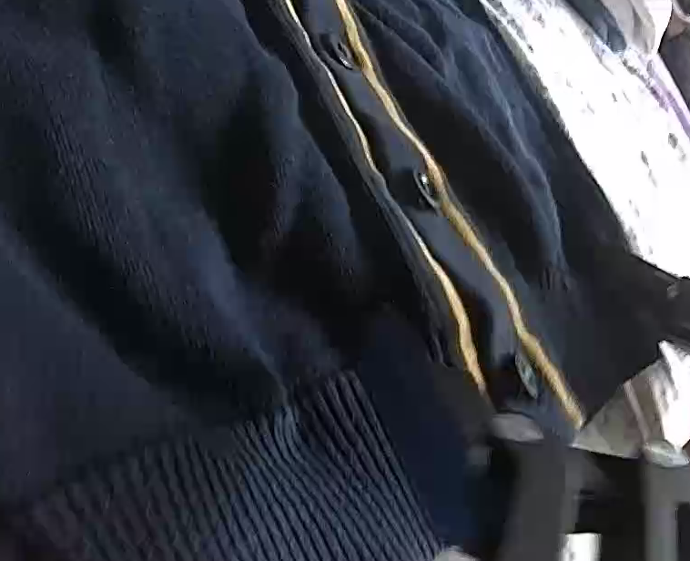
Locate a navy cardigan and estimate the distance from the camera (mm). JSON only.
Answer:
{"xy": [111, 123], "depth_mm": 117}

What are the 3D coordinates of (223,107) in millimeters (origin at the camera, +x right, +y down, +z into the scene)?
(-31, -45, 138)

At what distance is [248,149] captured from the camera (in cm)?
14.0

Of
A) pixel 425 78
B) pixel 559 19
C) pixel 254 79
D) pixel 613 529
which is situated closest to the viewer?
pixel 613 529

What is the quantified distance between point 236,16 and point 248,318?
0.095 m

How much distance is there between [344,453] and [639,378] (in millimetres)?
193

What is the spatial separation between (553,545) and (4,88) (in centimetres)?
13.5

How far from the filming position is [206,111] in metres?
0.134

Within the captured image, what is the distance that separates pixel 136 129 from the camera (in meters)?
0.120

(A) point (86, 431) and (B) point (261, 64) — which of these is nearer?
(A) point (86, 431)

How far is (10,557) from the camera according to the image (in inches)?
3.03

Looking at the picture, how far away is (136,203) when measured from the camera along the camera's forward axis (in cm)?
11.5

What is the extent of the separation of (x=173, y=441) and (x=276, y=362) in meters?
0.031

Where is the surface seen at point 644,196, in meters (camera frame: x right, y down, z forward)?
(0.226, -0.049, 0.371)

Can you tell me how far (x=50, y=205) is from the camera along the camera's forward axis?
103 millimetres

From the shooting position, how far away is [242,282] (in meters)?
0.128

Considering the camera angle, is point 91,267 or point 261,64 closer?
point 91,267

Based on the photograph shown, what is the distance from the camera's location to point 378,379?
0.128 m
